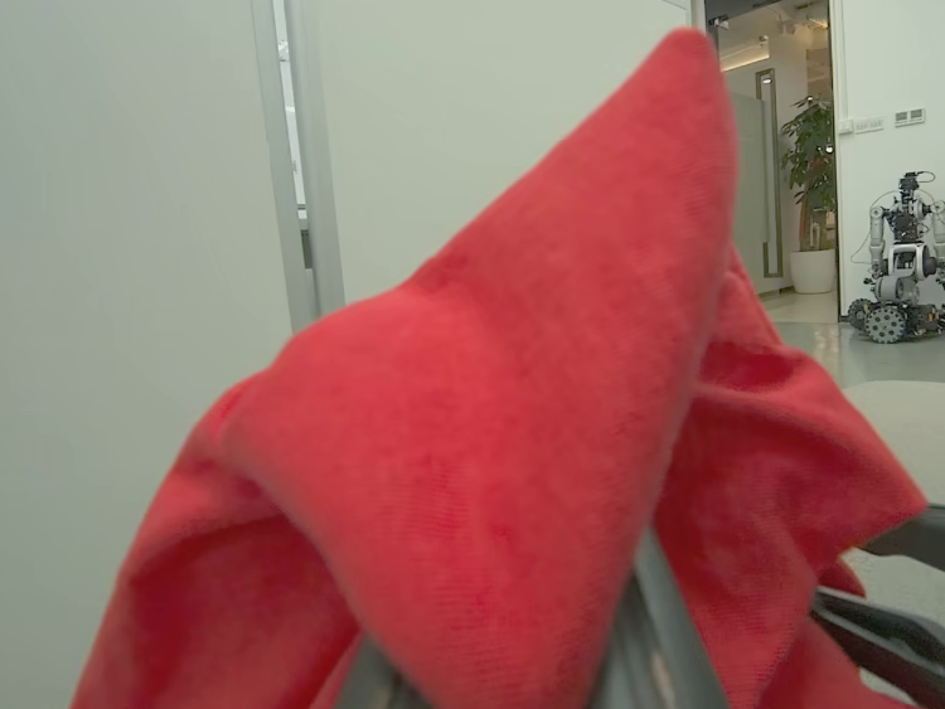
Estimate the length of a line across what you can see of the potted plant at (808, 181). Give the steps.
True size: about 147.5 cm
Edge pixels: (806, 98), (812, 292)
Apparent size = sqrt((812 - 806)^2 + (292 - 98)^2) = 194 px
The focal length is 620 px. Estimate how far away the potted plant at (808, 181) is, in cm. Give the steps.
Distance = focal length * true size / apparent size = 620 * 147.5 / 194 = 471.4 cm
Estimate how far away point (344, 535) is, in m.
0.062
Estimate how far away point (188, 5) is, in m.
0.728
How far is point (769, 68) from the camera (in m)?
4.726
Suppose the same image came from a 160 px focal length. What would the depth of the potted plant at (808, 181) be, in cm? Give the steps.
Distance = focal length * true size / apparent size = 160 * 147.5 / 194 = 121.6 cm
